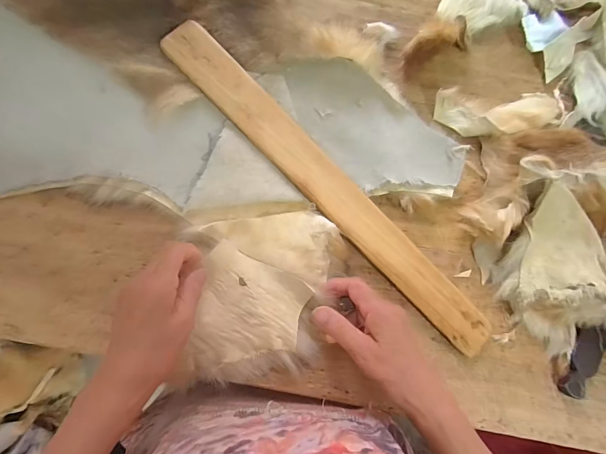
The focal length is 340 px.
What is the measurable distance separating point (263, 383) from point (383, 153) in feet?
0.960

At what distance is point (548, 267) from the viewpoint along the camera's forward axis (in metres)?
0.401

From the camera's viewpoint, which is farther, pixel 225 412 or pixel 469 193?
pixel 469 193

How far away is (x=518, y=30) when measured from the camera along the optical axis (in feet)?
1.525

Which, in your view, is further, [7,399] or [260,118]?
[7,399]

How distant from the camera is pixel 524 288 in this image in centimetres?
39.9

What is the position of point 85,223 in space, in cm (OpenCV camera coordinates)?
(-23.1, -0.4, 36.2)

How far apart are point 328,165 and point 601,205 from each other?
318 millimetres

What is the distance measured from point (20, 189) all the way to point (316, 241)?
0.312 m

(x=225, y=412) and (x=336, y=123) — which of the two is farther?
(x=336, y=123)

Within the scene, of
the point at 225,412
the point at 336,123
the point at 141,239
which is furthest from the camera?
the point at 336,123

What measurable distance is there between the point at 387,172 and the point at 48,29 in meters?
0.401

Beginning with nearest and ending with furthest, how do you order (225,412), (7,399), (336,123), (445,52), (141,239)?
1. (225,412)
2. (141,239)
3. (336,123)
4. (445,52)
5. (7,399)

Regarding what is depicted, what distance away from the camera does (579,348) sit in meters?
0.418

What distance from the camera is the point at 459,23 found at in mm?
424

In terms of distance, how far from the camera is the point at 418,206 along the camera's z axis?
16.40 inches

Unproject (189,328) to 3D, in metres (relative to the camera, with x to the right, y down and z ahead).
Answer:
(-0.097, 0.087, 0.294)

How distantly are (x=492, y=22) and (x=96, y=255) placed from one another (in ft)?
1.874

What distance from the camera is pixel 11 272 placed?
1.125 feet

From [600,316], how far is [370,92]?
37.0 centimetres

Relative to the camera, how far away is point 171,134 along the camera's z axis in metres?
0.376

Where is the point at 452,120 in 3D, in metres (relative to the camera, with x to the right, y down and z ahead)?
(0.188, -0.134, 0.434)

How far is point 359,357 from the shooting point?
29.8cm
